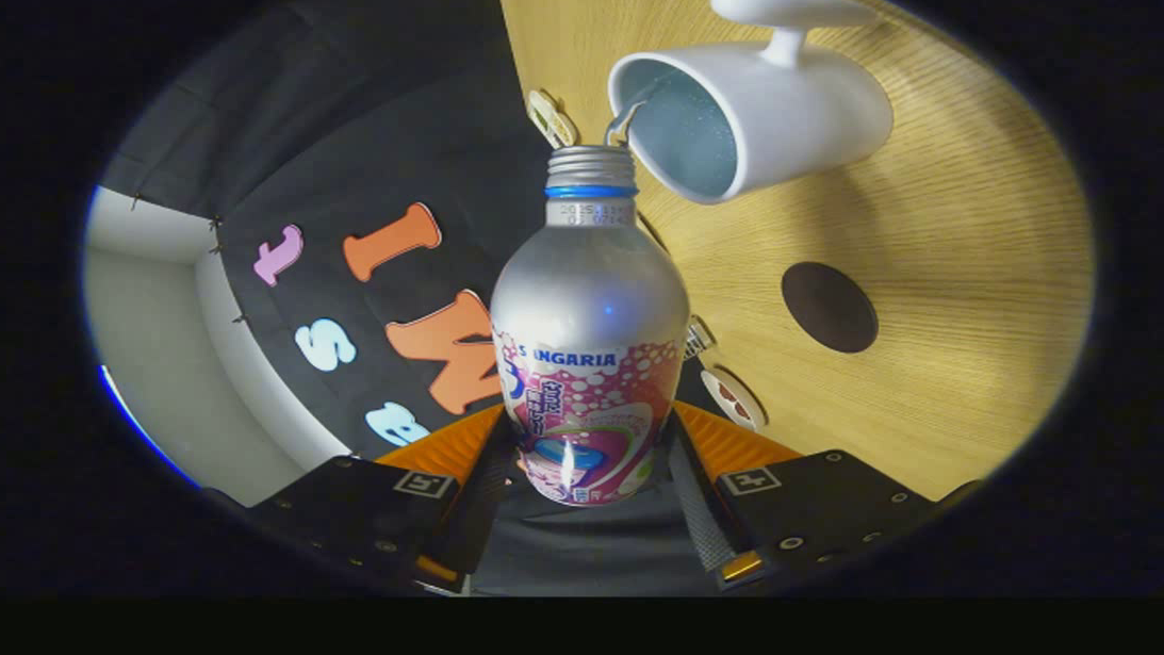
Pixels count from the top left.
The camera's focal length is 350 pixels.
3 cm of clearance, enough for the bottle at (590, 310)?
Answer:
No.
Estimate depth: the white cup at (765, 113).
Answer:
That's 8.4 cm.
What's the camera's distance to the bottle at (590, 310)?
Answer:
Somewhere near 9.0 cm.
